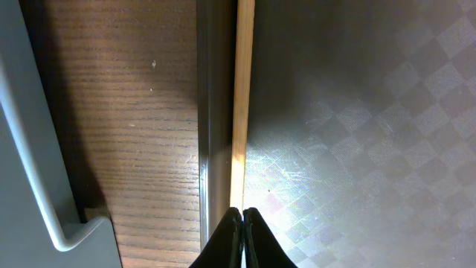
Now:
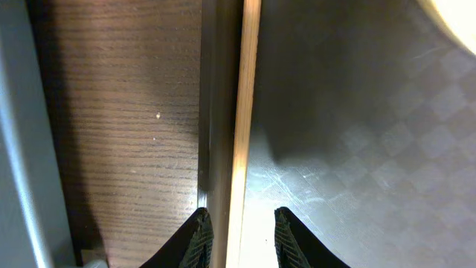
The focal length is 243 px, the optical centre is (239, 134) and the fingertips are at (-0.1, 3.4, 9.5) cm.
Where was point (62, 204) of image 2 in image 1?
[61, 163]
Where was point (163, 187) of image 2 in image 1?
[163, 140]
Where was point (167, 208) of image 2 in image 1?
[168, 162]
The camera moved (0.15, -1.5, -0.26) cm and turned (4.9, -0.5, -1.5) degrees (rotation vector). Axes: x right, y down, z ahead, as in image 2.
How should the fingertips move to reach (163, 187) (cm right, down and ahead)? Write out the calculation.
In image 1: (163, 140)
Lens distortion: small
Without the rotation = (163, 140) rotated by (-4.9, 0.5, 1.5) degrees = (165, 159)
Parallax in y = 159 - 187 = -28 px
Pixels from centre = 159 - 134 = 25 px
Depth = (focal length * move down - pixels from centre * move ahead) / parallax = (243 * (-1.5) - 25 * (-0.26)) / (-28) = (-364.5 - (-6.5)) / (-28) = -358 / (-28) = 12.8 cm
Right of the camera = (x - centre x) * depth / focal length = (163 - 239) * 12.8 / 243 = -4.0 cm
Down from the camera = (y - centre y) * depth / focal length = (187 - 134) * 12.8 / 243 = 2.8 cm
Offset = (right, down, depth) - fingertips = (-4.0, 2.8, 12.8) - (-0.1, 3.4, 9.5) = (-3.9, -0.6, 3.3) cm
Between the fingers? no
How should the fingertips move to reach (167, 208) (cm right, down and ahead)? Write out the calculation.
In image 1: (168, 162)
Lens distortion: small
Without the rotation = (168, 162) rotated by (-4.9, 0.5, 1.5) degrees = (168, 181)
Parallax in y = 181 - 208 = -27 px
Pixels from centre = 181 - 134 = 47 px
Depth = (focal length * move down - pixels from centre * move ahead) / parallax = (243 * (-1.5) - 47 * (-0.26)) / (-27) = (-364.5 - (-12.22)) / (-27) = -352.28 / (-27) = 13.0 cm
Right of the camera = (x - centre x) * depth / focal length = (167 - 239) * 13.0 / 243 = -3.9 cm
Down from the camera = (y - centre y) * depth / focal length = (208 - 134) * 13.0 / 243 = 4.0 cm
Offset = (right, down, depth) - fingertips = (-3.9, 4.0, 13.0) - (-0.1, 3.4, 9.5) = (-3.8, 0.6, 3.5) cm
Between the fingers? no
